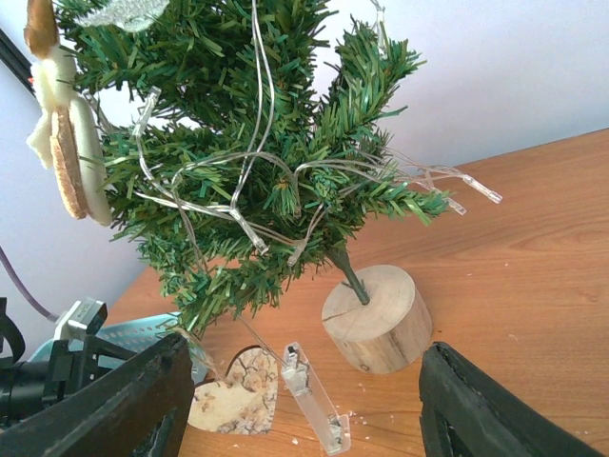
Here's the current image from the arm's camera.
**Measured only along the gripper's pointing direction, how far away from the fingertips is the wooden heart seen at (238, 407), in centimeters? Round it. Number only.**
11

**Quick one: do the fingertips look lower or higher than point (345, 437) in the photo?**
higher

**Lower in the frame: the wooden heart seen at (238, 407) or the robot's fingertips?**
the wooden heart seen at (238, 407)

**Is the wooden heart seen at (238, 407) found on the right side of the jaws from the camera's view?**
no

